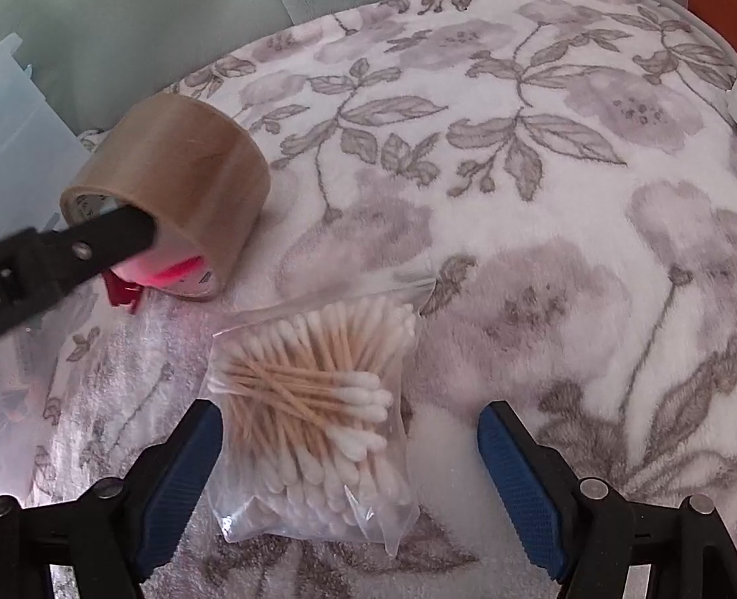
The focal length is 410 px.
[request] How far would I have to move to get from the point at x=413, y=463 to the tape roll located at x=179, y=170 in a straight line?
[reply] ~13.0 centimetres.
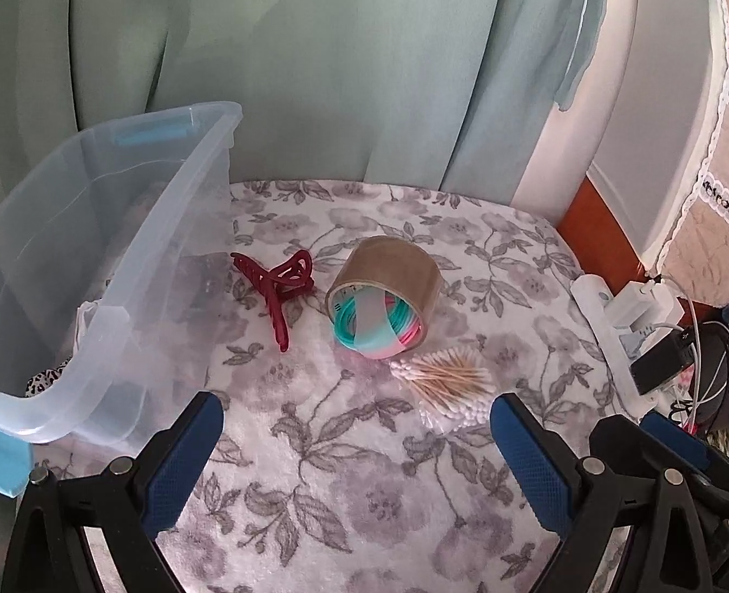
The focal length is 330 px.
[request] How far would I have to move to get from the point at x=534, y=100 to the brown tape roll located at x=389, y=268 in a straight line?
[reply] ~32.4 centimetres.
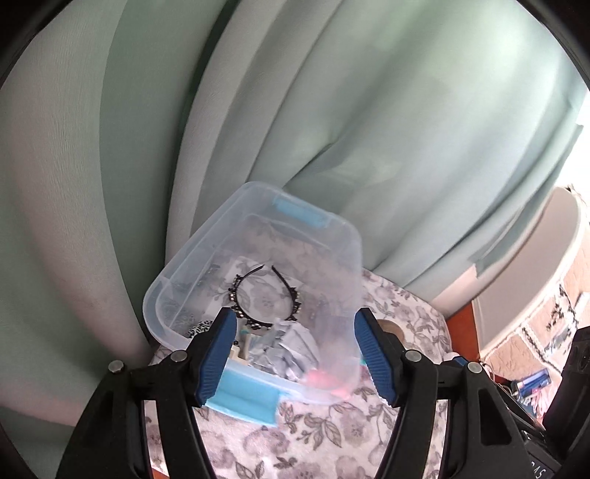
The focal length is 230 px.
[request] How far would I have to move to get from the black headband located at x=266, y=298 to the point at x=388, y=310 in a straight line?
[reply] ~30.5 centimetres.
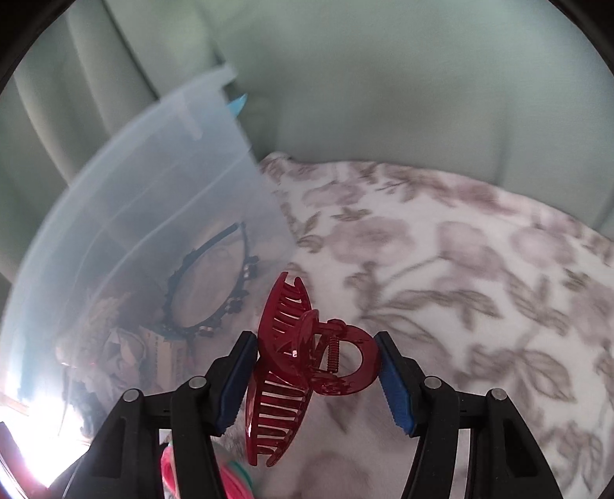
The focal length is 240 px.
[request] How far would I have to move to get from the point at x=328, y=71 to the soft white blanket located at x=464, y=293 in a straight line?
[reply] ~20.3 centimetres.
